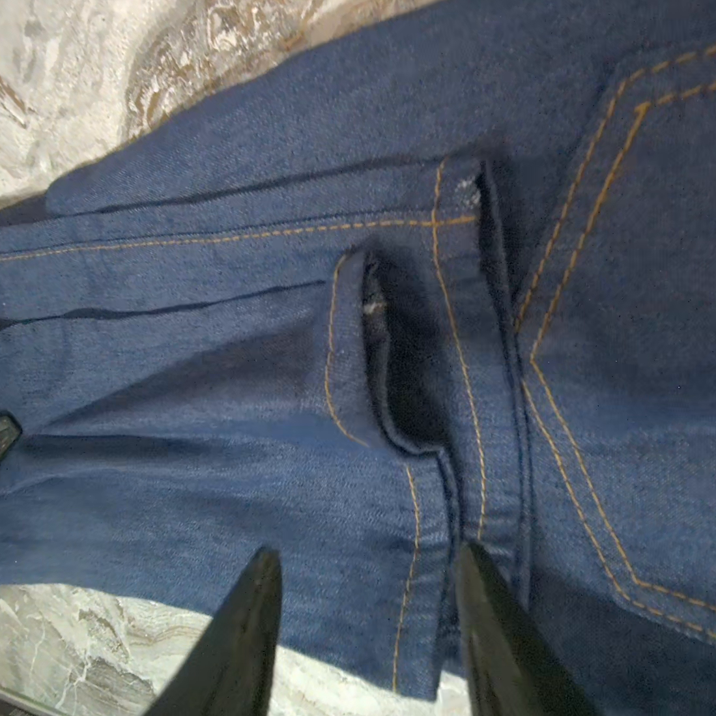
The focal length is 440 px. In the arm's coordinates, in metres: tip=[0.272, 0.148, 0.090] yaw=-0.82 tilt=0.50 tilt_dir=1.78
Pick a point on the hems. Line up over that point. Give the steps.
Hems: at (456, 315)
Spot straight below the gripper: (457, 438)
Gap right in the picture ≈ -0.001 m
Gap up in the picture ≈ 0.042 m
Picture right, in the arm's axes = (cos(yaw), sin(yaw)) = (cos(-0.82), sin(-0.82)) = (0.682, -0.731)
Picture up, in the arm's axes = (-sin(yaw), cos(yaw)) = (0.731, 0.682)
Move = gap right × picture right + gap up × picture up = -0.001 × (0.682, -0.731) + 0.042 × (0.731, 0.682) = (0.030, 0.029) m
New position = tip + move = (0.272, 0.148) + (0.030, 0.029) = (0.302, 0.177) m
Length of the move = √(0.030² + 0.029²) = 0.042 m
Lined up before moving (within 0.02 m)? 0.042 ≥ 0.02, so no
